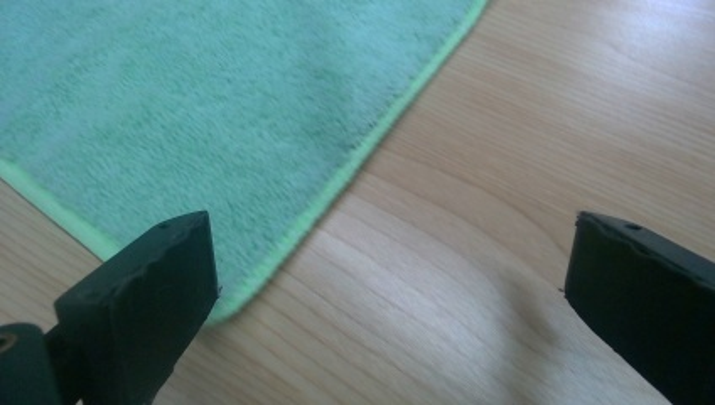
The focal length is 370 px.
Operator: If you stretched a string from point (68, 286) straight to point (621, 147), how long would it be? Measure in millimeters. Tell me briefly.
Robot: Somewhere around 199 millimeters.
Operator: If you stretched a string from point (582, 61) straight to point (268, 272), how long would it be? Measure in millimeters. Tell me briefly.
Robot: Somewhere around 156 millimeters.
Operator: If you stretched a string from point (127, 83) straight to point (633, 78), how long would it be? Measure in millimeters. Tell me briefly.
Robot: Somewhere around 218 millimeters.
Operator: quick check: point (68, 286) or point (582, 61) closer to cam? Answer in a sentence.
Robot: Point (68, 286) is the nearer one.
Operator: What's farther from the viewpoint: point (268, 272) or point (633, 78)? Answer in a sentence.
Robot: Point (633, 78) sits farther back.
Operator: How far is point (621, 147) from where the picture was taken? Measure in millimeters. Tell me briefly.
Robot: Approximately 135 millimeters.
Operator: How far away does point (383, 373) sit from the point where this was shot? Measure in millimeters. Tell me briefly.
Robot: 103 millimeters or so.
